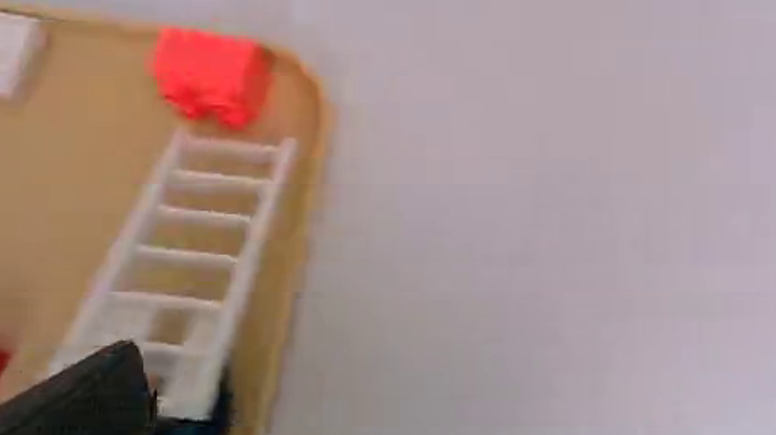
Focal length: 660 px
Compute the lateral displacement of the wooden tray at x=27, y=181 from the center of the fingertips.
1. right 0.163 m
2. left 0.163 m
2.

How far away from the viewer does the wooden tray at x=27, y=181 sit?
1. 0.357 m
2. 0.788 m
3. 0.530 m
4. 0.240 m
4.

